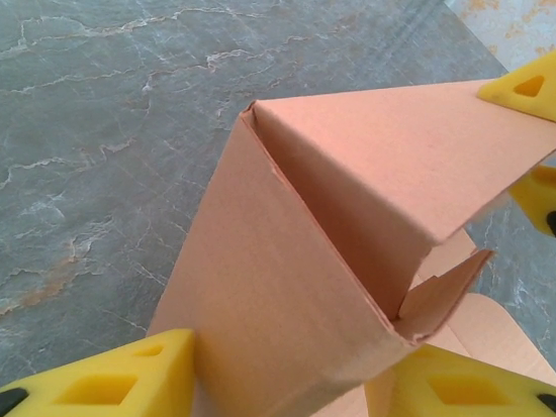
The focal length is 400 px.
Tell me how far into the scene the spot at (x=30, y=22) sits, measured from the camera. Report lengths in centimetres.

18 centimetres.

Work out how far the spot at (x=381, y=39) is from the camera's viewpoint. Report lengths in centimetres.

38 centimetres.

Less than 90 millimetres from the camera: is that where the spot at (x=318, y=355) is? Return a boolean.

True

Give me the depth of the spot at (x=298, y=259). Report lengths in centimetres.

7 centimetres.

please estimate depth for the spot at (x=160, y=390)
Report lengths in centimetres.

7 centimetres.

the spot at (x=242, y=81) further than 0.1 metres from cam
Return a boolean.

True

